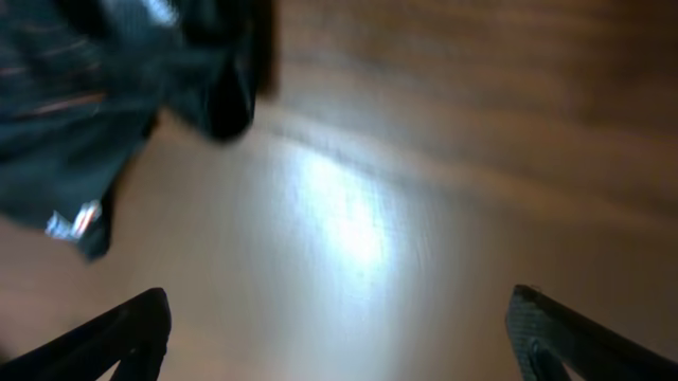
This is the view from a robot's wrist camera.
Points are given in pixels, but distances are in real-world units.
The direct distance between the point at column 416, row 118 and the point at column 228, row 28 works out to 3.4 inches.
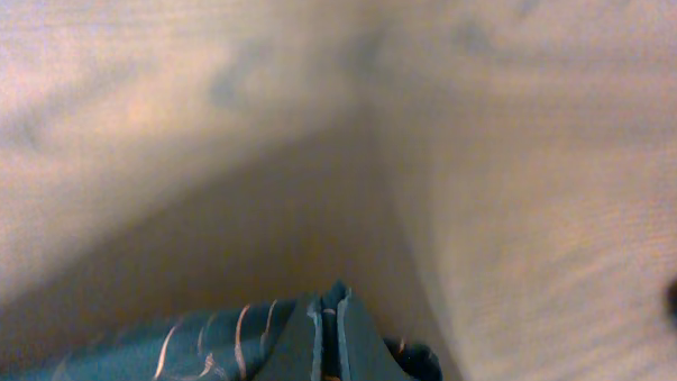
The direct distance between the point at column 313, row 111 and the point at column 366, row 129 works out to 1.4 inches.
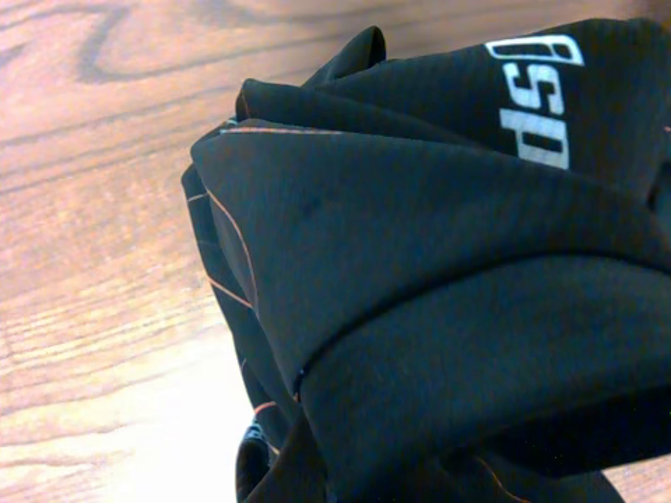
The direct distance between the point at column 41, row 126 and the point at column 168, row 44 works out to 4.1 inches.
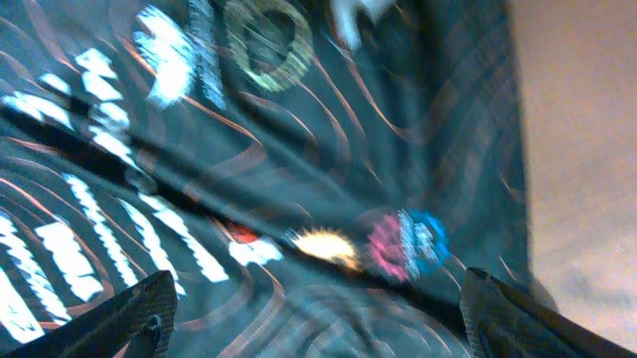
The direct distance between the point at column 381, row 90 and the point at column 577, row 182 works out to 4.7 inches.
